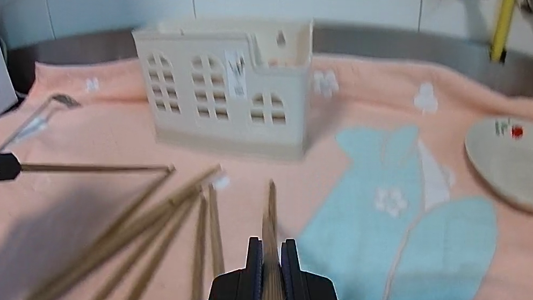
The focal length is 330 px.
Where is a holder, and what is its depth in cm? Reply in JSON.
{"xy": [231, 90], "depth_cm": 32.6}
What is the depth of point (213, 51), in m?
0.303
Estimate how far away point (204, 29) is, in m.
0.358
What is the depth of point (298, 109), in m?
0.329
